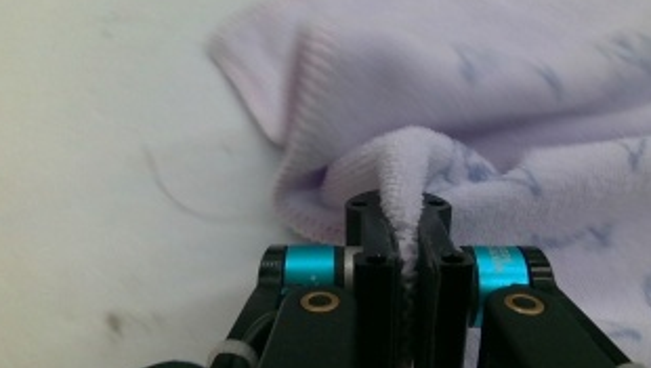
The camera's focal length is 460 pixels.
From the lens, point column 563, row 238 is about 0.124 m away.
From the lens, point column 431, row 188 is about 0.125 m away.
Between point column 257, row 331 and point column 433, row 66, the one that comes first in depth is point column 257, row 331.
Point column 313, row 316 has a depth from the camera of 0.066 m.
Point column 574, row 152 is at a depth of 0.144 m.
